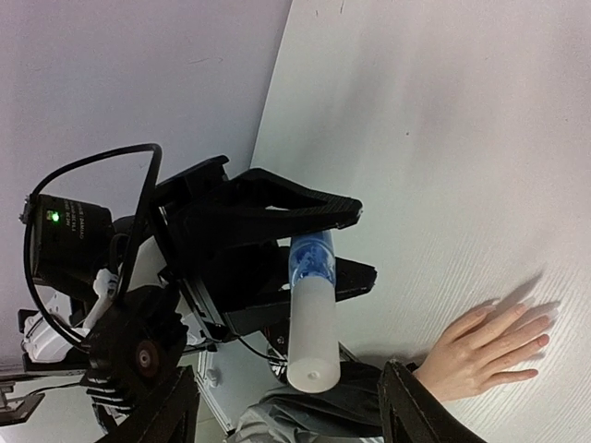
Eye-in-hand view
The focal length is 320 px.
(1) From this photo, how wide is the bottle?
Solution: 1.5 centimetres
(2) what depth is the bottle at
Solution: 8.5 centimetres
